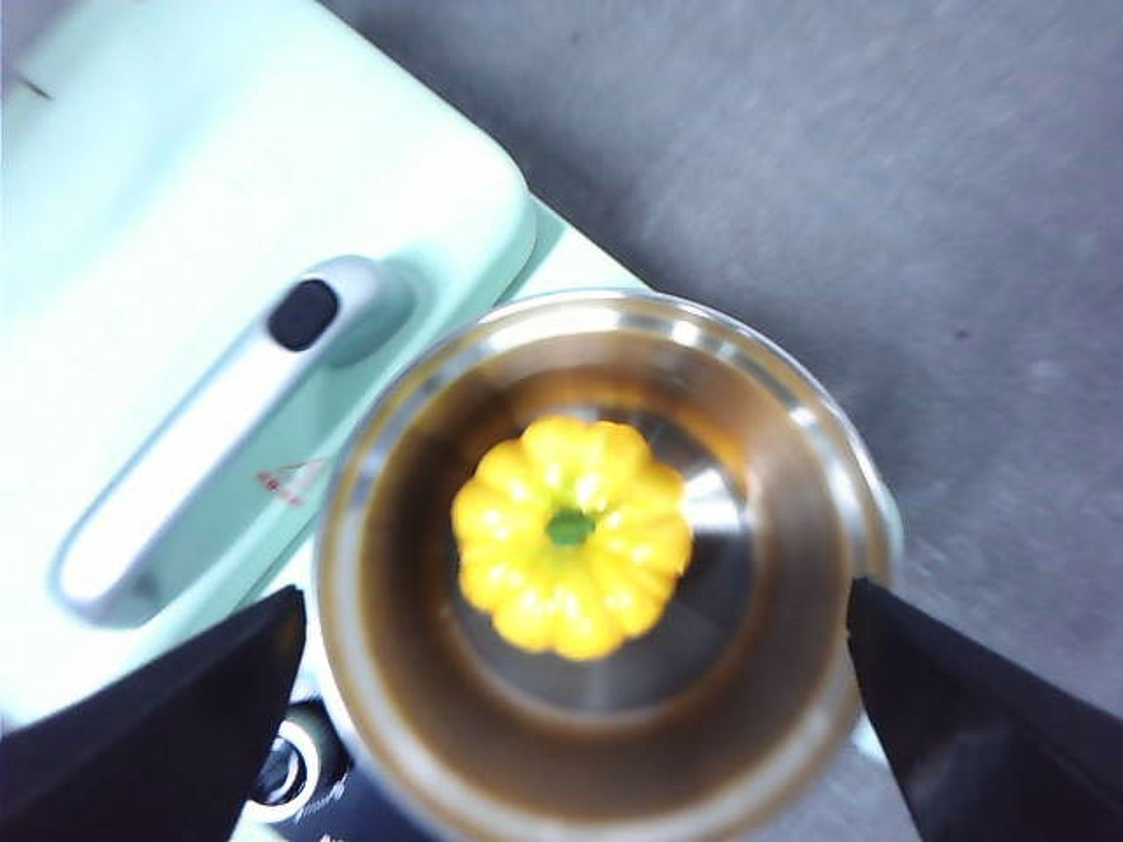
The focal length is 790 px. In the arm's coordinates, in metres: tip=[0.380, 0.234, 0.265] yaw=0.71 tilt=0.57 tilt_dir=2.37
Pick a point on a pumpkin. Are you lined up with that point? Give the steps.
Pumpkin: at (571, 535)
Spot straight below the gripper: (596, 594)
Gap right in the image ~ -0.008 m
Gap up in the image ~ 0.018 m
Image right, in the arm's axes = (cos(yaw), sin(yaw)) = (cos(0.71), sin(0.71)) = (0.758, 0.652)
Image up, in the arm's axes = (-sin(yaw), cos(yaw)) = (-0.652, 0.758)
Move = gap right * image right + gap up * image up = -0.008 * (0.758, 0.652) + 0.018 * (-0.652, 0.758) = (-0.018, 0.008) m
Goal = tip + move = (0.380, 0.234) + (-0.018, 0.008) = (0.362, 0.242) m
Length of the move = sqrt((-0.018)**2 + 0.008**2) = 0.01970 m
Lined up (within 0.02 m)? 0.01970 < 0.02, so yes
